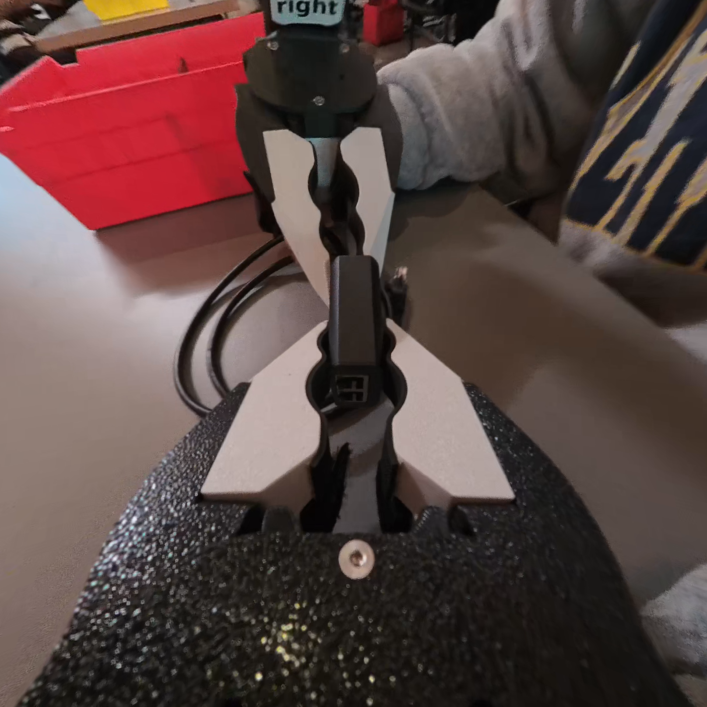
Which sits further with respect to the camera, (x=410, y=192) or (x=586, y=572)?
(x=410, y=192)

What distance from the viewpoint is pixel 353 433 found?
0.543 ft

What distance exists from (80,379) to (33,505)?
0.08 meters

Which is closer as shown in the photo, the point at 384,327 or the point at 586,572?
the point at 586,572

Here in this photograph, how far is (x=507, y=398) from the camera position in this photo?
168mm

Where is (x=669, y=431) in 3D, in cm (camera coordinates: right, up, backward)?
(16.0, -3.9, -15.0)

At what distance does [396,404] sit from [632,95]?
0.26 m

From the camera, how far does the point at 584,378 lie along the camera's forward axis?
0.17m

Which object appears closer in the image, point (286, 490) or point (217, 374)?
point (286, 490)

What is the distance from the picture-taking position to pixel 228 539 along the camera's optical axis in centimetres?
5.6

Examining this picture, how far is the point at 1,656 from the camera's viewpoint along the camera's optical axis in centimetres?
12.5

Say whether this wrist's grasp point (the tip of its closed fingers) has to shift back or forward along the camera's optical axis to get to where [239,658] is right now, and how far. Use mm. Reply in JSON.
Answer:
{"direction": "back", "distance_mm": 112}

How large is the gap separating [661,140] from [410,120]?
169mm

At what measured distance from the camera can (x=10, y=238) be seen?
0.33m

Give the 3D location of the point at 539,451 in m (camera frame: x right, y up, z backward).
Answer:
(0.046, -0.024, -0.073)

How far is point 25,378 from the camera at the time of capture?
211 mm

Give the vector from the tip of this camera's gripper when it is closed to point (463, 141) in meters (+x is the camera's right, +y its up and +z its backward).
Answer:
(0.098, 0.174, -0.113)

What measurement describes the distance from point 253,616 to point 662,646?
16.0cm

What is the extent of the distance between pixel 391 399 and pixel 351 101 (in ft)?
0.56

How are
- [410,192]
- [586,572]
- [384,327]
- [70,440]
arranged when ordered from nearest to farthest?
[586,572] → [384,327] → [70,440] → [410,192]

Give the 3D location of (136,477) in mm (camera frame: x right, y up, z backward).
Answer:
(-120, -68, -163)

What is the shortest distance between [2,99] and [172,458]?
0.41 m

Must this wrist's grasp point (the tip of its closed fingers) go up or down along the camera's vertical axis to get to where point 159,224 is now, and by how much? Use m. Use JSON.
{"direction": "up", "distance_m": 0.119}

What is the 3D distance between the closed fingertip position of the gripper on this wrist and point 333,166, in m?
0.11

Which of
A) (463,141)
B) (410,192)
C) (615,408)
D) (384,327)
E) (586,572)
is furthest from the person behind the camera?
(410,192)

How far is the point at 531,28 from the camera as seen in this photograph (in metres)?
0.23

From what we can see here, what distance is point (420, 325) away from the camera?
20.3 centimetres
